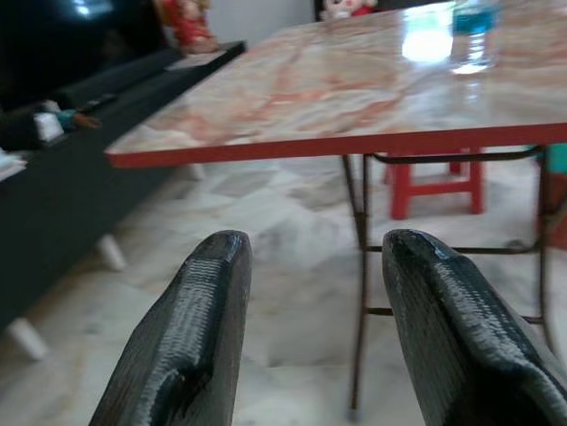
Question: Check if the spot at pixel (199,325) is closer to camera than the spot at pixel (444,141). (yes/no)
Answer: yes

Question: Looking from the camera, how much further away is the spot at pixel (279,388) than the spot at pixel (299,48)? Roughly is fine.
Answer: I'd say 0.15 m.

Question: The spot at pixel (314,33) is how far from the camera? Roughly is fine.
Answer: 0.89 m from the camera.

